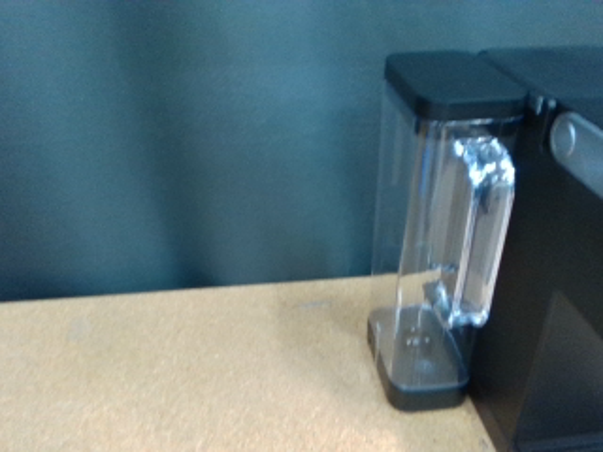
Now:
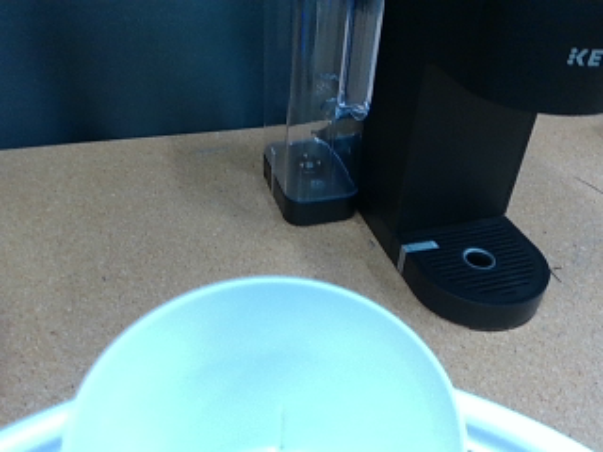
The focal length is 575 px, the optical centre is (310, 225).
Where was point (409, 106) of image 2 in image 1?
[534, 321]
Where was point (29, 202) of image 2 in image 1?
[138, 360]
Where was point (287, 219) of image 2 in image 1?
[390, 401]
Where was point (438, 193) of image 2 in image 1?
[563, 405]
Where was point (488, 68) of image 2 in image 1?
out of view
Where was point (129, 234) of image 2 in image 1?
[228, 408]
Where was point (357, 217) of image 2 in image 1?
[467, 404]
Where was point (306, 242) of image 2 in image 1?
[410, 435]
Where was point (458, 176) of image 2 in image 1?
[588, 389]
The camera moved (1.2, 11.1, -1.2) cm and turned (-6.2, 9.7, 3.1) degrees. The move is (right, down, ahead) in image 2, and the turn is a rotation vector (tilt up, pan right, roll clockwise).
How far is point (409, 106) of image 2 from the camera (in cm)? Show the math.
In image 1: (534, 321)
Lens distortion: small
Corrected for the turn = (534, 321) rotated by (6.2, -9.7, -3.1) degrees = (429, 246)
Parallax in y = 246 - 106 = 140 px
Pixels from centre = 246 - 225 = 21 px
Depth = (focal length × move down - pixels from centre × move ahead) / parallax = (575 × 11.1 - 21 × (-1.2)) / 140 = (6382.5 - (-25.2)) / 140 = 6407.7 / 140 = 45.8 cm
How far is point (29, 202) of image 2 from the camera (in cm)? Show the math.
In image 1: (138, 360)
Lens distortion: small
Corrected for the turn = (138, 360) rotated by (6.2, -9.7, -3.1) degrees = (37, 315)
Parallax in y = 315 - 202 = 113 px
Pixels from centre = 315 - 225 = 90 px
Depth = (focal length × move down - pixels from centre × move ahead) / parallax = (575 × 11.1 - 90 × (-1.2)) / 113 = (6382.5 - (-108)) / 113 = 6490.5 / 113 = 57.4 cm
